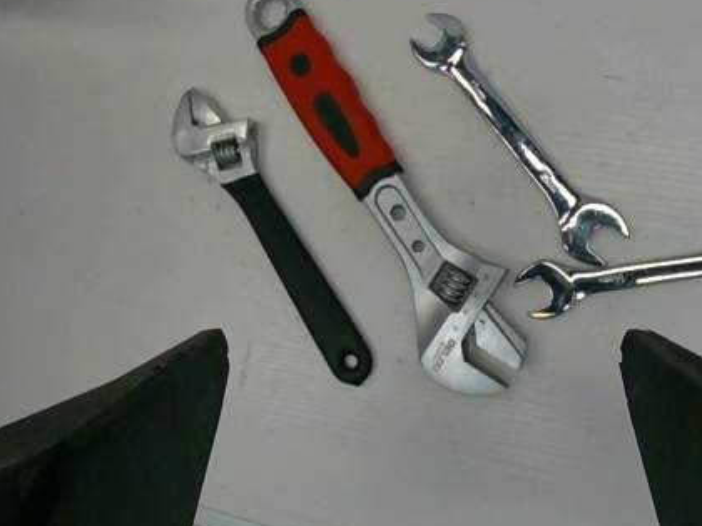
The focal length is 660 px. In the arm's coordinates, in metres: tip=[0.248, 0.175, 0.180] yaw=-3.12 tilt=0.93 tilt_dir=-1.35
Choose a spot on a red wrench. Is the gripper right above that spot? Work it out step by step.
Red wrench: pixel (325, 111)
Spot straight below the gripper: (519, 314)
Error right in the picture ≈ -0.098 m
Error up in the picture ≈ 0.106 m
Picture right, in the arm's axes = (cos(yaw), sin(yaw)) = (cos(-3.12), sin(-3.12)) = (-1.000, -0.022)
Picture up, in the arm's axes = (-sin(yaw), cos(yaw)) = (0.022, -1.000)
Move = error right × picture right + error up × picture up = -0.098 × (-1.000, -0.022) + 0.106 × (0.022, -1.000) = (0.100, -0.104) m
New position = tip + move = (0.248, 0.175) + (0.100, -0.104) = (0.348, 0.071) m
Length of the move = √(0.100² + (-0.104)²) = 0.144 m
Lined up (within 0.02 m)? 0.144 ≥ 0.02, so no
